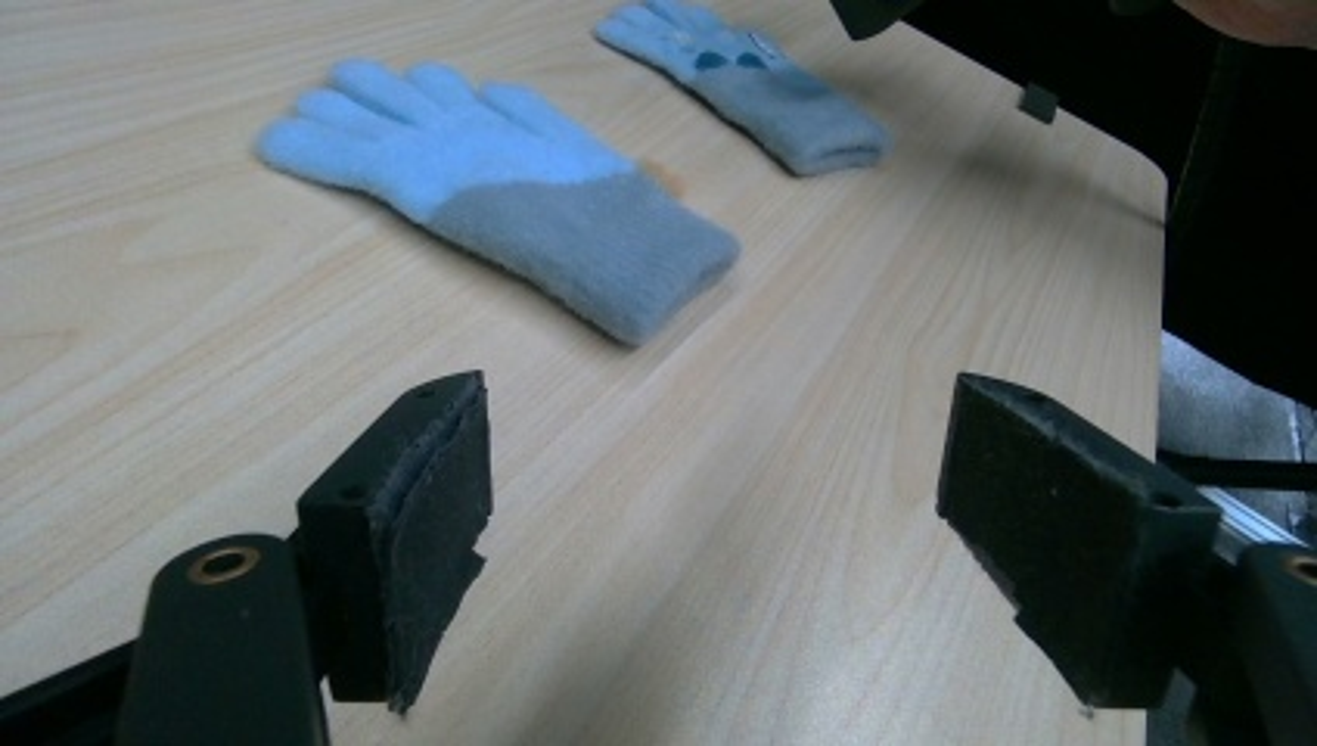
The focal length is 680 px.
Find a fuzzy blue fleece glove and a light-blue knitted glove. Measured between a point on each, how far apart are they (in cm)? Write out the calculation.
Fuzzy blue fleece glove: at (464, 153), depth ≈ 19.5 cm
Light-blue knitted glove: at (725, 63), depth ≈ 28.1 cm
Offset in the image plane ≈ 10.7 cm
Depth offset = 28.1 - 19.5 = 8.6 cm
Straight-line distance = √(offset in the image plane² + depth offset²) = √(10.7² + 8.6²) = 13.7 cm
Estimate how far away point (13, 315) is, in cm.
13.7
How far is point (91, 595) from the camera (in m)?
0.11
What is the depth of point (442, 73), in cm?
22.3
